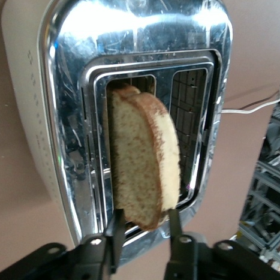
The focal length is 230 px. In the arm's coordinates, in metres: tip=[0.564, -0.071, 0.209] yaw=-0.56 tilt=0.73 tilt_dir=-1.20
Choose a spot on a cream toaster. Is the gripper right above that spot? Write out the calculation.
Cream toaster: at (136, 28)
Where the gripper would land: (143, 217)
Offset right in the image ≈ 0.017 m (measured parallel to the ground, though from here the point appears left of the landing spot)
Offset up in the image ≈ 0.122 m
Image right, in the arm's axes = (cos(yaw), sin(yaw)) = (cos(-0.56), sin(-0.56)) = (0.847, -0.531)
Image up, in the arm's axes = (-sin(yaw), cos(yaw)) = (0.531, 0.847)
Move = offset right × image right + offset up × image up = 0.017 × (0.847, -0.531) + 0.122 × (0.531, 0.847) = (0.079, 0.094) m
New position = tip + move = (0.564, -0.071) + (0.079, 0.094) = (0.643, 0.023) m
Distance to move = √(0.079² + 0.094²) = 0.123 m
Lined up (within 0.02 m)? 0.123 ≥ 0.02, so no
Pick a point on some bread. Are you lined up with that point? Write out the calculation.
Bread: at (143, 166)
Where the gripper would land: (143, 217)
Offset right in the image ≈ 0.007 m
Offset up in the image ≈ 0.038 m
Image right, in the arm's axes = (cos(yaw), sin(yaw)) = (cos(-0.56), sin(-0.56)) = (0.847, -0.531)
Image up, in the arm's axes = (-sin(yaw), cos(yaw)) = (0.531, 0.847)
Move = offset right × image right + offset up × image up = 0.007 × (0.847, -0.531) + 0.038 × (0.531, 0.847) = (0.026, 0.028) m
New position = tip + move = (0.564, -0.071) + (0.026, 0.028) = (0.590, -0.043) m
Distance to move = √(0.026² + 0.028²) = 0.038 m
Lined up (within 0.02 m)? 0.038 ≥ 0.02, so no
